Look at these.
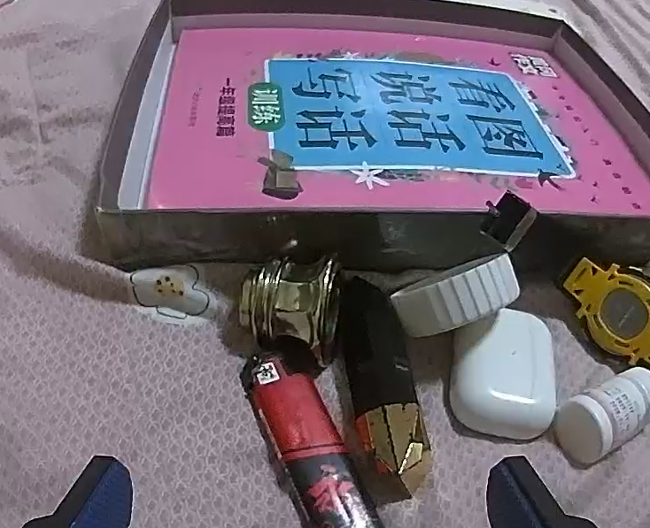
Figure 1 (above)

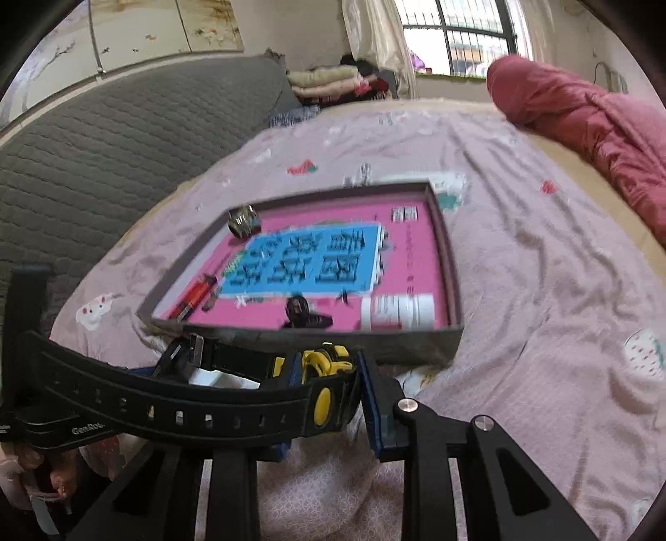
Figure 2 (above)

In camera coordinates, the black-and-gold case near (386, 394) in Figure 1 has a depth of eighteen centimetres.
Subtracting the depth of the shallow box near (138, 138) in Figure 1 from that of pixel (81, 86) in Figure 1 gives four centimetres.
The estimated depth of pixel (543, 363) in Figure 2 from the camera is twelve centimetres.
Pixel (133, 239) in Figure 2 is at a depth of forty-three centimetres.
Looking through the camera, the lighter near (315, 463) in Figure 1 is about seventeen centimetres away.
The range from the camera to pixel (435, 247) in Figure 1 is twenty-three centimetres.
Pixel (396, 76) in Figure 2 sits one hundred seventy-six centimetres from the camera.
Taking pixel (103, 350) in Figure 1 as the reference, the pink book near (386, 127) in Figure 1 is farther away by ten centimetres.
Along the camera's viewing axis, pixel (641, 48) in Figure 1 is forty-four centimetres out.
